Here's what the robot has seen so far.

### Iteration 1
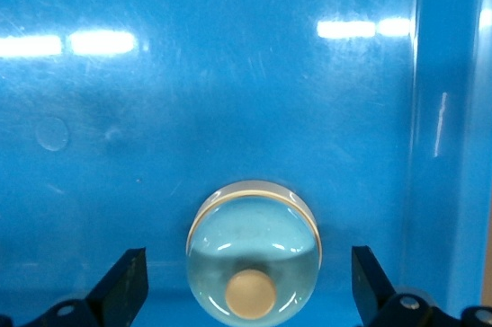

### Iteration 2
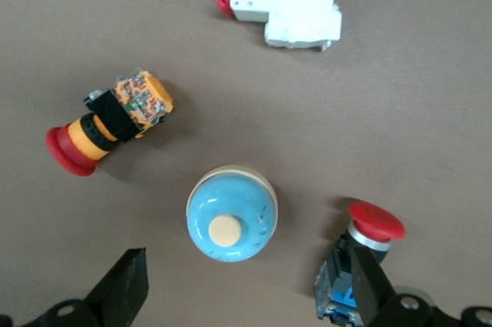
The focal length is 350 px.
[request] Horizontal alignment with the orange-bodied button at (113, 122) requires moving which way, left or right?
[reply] left
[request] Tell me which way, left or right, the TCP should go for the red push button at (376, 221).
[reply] right
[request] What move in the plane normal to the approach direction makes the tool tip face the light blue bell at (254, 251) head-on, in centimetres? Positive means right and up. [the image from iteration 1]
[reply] [+0.3, +1.1]
